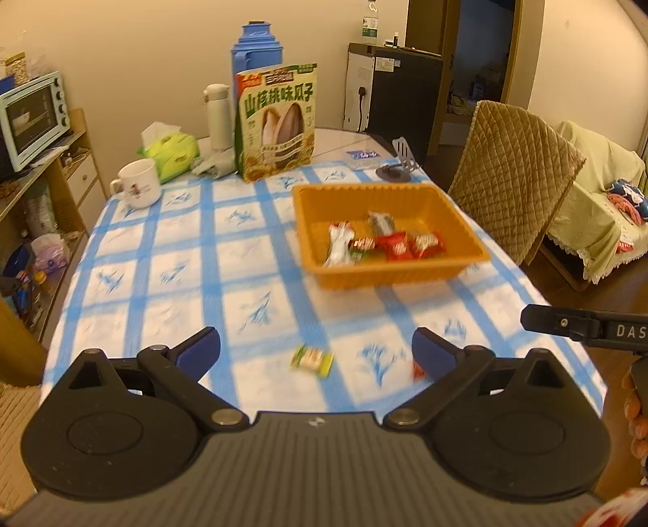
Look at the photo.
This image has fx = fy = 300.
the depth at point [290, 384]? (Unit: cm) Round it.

Roughly 31 centimeters from the viewpoint.

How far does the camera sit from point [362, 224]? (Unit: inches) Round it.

Looks like 21 inches.

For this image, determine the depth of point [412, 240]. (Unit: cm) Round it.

Roughly 48 centimeters from the viewpoint.

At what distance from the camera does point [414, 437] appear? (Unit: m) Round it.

About 0.05 meters from the camera.

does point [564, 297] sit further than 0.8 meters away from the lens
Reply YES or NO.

YES

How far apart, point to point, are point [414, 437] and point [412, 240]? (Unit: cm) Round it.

Roughly 46 centimeters in a straight line.

